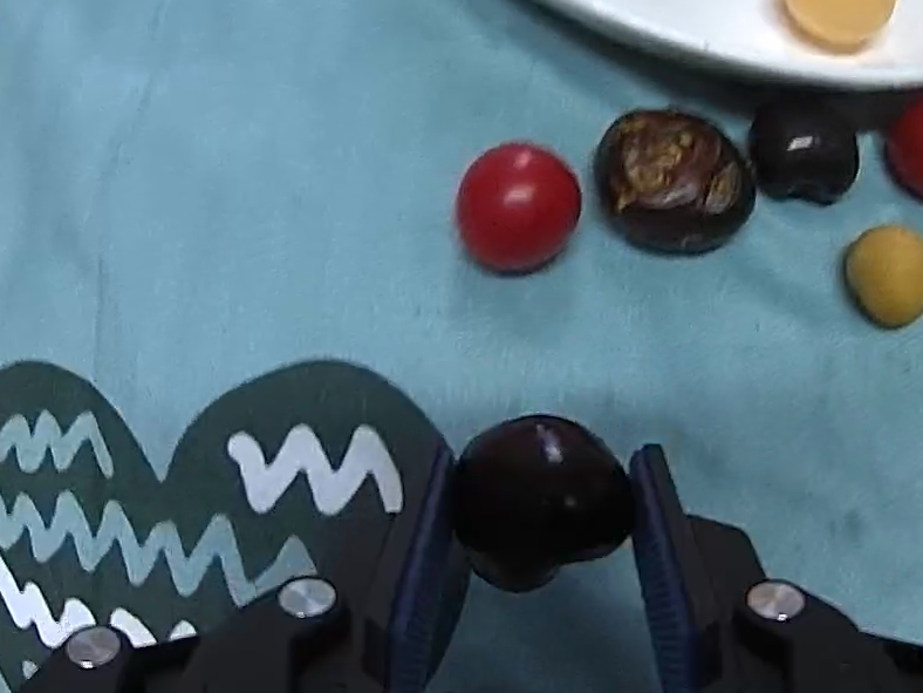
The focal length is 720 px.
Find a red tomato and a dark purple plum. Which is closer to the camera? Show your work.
Red tomato: at (517, 206), depth ≈ 16.8 cm
Dark purple plum: at (541, 520), depth ≈ 11.1 cm
Comparison: 11.1 < 16.8
Closer: dark purple plum
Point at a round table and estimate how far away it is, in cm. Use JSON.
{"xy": [186, 192], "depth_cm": 18.3}
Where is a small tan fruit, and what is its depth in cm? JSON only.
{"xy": [889, 274], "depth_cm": 17.3}
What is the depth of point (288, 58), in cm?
20.5
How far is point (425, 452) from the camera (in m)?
0.162
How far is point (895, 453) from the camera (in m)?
0.170
